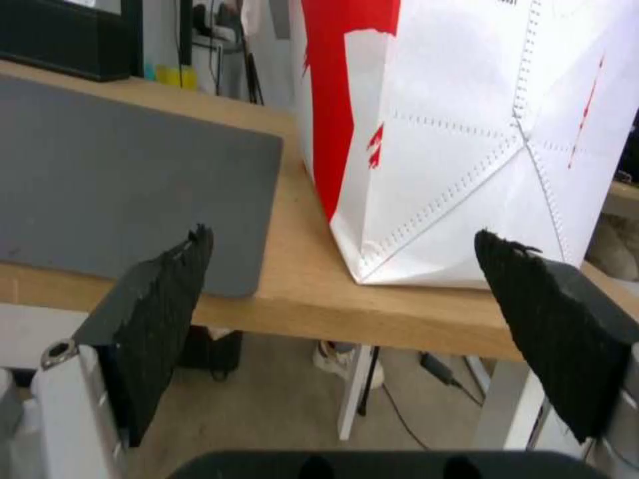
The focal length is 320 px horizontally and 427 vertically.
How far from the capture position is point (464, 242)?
22.4cm

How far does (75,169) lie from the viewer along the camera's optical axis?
286mm

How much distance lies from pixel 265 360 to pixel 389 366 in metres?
0.52

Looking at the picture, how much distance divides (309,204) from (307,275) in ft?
0.37

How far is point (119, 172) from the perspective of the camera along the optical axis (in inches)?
11.83

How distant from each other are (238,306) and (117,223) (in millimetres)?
109

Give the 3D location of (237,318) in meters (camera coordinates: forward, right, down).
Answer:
(0.195, -0.050, 0.035)

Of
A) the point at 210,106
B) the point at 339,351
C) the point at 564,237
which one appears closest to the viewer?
the point at 564,237

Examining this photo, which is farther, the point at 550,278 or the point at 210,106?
the point at 210,106

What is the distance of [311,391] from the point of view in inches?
45.68

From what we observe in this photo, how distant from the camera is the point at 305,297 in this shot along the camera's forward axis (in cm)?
20.1

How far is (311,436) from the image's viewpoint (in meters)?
1.03

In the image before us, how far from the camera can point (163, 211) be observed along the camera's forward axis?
257 millimetres

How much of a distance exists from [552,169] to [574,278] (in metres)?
0.16

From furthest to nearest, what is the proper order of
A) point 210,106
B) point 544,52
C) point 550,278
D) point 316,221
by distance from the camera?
point 210,106, point 316,221, point 544,52, point 550,278

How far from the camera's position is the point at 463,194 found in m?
0.22

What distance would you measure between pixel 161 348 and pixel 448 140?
187 millimetres

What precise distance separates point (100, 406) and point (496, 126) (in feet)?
0.75

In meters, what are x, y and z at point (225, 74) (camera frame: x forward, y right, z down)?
(1.920, -0.566, -0.746)

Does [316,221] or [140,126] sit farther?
[140,126]

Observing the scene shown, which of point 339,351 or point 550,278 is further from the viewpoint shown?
point 339,351

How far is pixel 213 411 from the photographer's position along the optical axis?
3.326 ft

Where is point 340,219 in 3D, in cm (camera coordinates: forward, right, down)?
(23.6, 1.4, -1.2)
